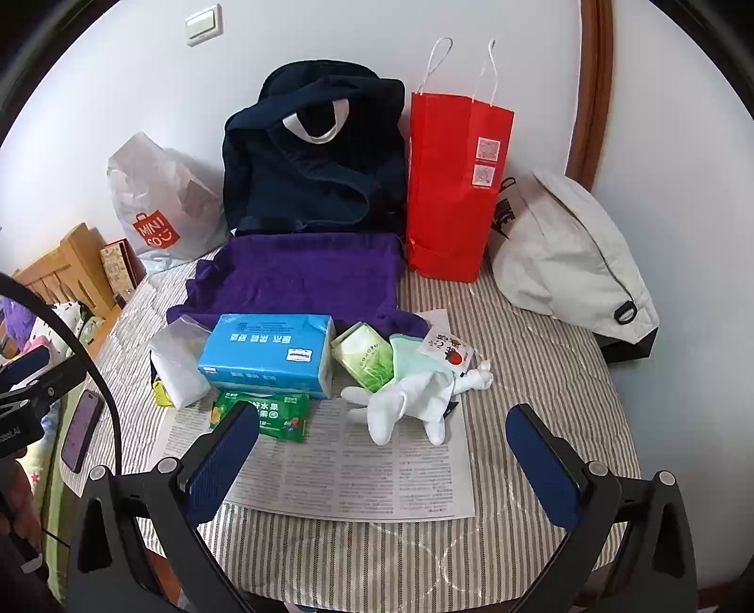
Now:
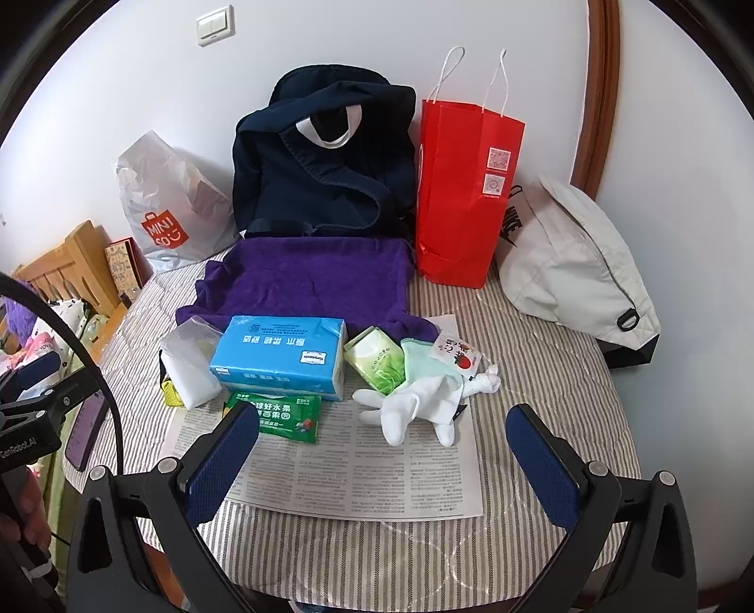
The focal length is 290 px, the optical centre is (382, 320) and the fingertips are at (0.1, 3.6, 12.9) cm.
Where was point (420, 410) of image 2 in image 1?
[408, 408]
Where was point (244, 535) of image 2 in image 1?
[233, 536]
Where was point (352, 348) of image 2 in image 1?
[339, 345]
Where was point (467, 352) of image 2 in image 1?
[458, 348]
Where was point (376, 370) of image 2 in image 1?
[364, 367]
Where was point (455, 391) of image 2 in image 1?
[446, 388]
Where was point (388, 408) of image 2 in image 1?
[374, 406]
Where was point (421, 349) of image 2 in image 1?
[410, 345]
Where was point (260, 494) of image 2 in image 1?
[248, 494]
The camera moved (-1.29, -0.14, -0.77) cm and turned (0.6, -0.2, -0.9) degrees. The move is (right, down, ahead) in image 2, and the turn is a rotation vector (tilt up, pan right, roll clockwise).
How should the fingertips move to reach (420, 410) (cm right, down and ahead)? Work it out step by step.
Same point in image 1: (408, 408)
Lens distortion: too large to triangulate
Depth ≈ 28.8 cm
Right of the camera ≈ 3.9 cm
Down from the camera ≈ 9.3 cm
Offset = (right, down, depth) - fingertips = (3.9, 9.3, 28.8) - (0.1, 3.6, 12.9) = (3.8, 5.7, 15.9) cm
Would closing now pinch that exact spot? no
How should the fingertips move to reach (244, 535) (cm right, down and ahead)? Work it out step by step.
Same point in image 1: (233, 536)
Lens distortion: too large to triangulate
Depth ≈ 21.1 cm
Right of the camera ≈ -14.1 cm
Down from the camera ≈ 22.1 cm
Offset = (right, down, depth) - fingertips = (-14.1, 22.1, 21.1) - (0.1, 3.6, 12.9) = (-14.2, 18.5, 8.2) cm
Would closing now pinch that exact spot? no
